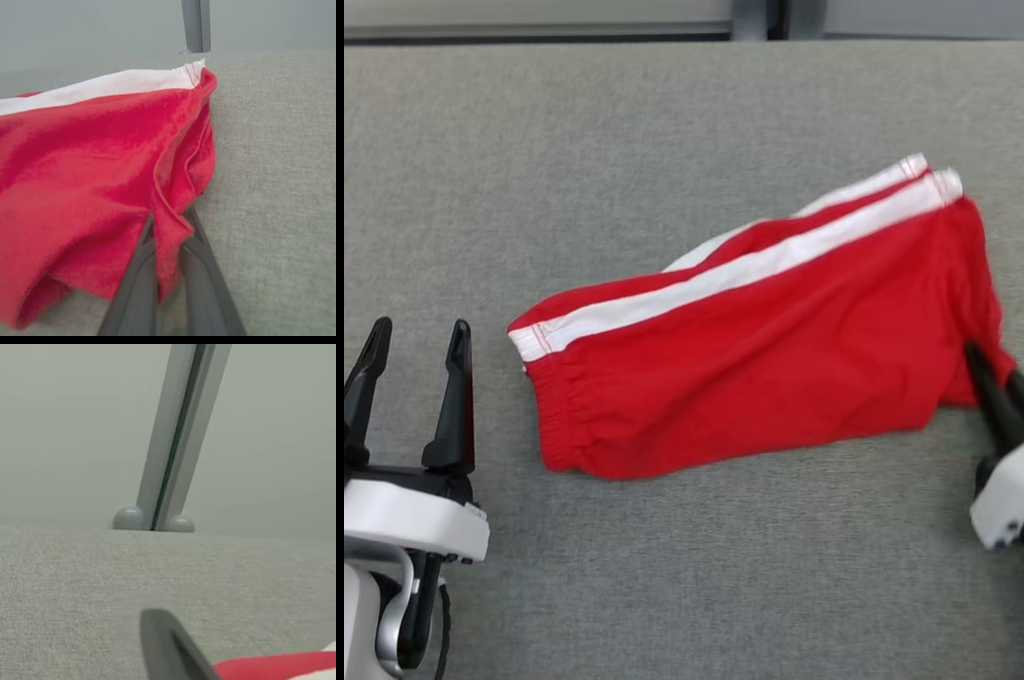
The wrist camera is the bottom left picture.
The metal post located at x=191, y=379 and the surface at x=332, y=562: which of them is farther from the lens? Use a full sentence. Between the surface at x=332, y=562 and the metal post located at x=191, y=379, the one that lies farther from the camera is the metal post located at x=191, y=379.
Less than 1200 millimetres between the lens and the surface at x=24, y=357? Yes.
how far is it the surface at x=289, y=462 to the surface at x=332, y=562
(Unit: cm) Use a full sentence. Measured in 3D, the distance from the surface at x=289, y=462 to the surface at x=332, y=562 is 35.7 centimetres.
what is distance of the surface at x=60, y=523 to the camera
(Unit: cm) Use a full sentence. The range from the camera to the surface at x=60, y=523 is 68.7 centimetres.
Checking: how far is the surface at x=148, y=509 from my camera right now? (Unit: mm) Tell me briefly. The surface at x=148, y=509 sits 720 millimetres from the camera.
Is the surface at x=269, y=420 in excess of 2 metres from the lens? No.
